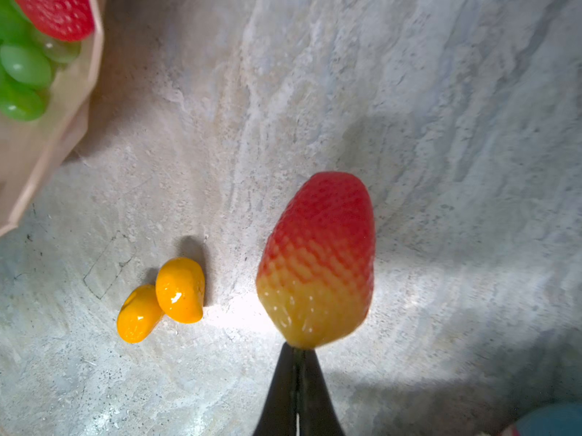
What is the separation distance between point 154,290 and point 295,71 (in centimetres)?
14.5

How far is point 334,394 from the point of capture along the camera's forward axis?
15.0 cm

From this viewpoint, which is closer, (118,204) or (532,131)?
(532,131)

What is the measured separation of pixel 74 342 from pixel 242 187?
0.608ft

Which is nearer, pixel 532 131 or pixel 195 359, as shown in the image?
pixel 532 131

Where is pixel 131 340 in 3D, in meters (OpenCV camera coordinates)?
(-0.098, 0.071, 0.155)

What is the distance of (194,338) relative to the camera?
167mm

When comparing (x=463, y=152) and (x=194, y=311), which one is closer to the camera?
(x=463, y=152)

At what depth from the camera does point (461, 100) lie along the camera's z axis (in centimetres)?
10.7

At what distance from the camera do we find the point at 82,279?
0.181 metres

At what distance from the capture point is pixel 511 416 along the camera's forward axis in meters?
0.128

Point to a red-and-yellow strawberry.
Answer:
(317, 261)

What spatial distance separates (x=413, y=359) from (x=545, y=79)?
13.8cm

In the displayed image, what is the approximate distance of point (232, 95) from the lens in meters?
0.131

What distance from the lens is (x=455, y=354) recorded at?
0.129 m

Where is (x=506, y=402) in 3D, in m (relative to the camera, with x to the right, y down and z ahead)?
(0.113, 0.091, 0.127)

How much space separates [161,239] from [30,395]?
20.4 cm

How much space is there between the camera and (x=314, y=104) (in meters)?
0.122
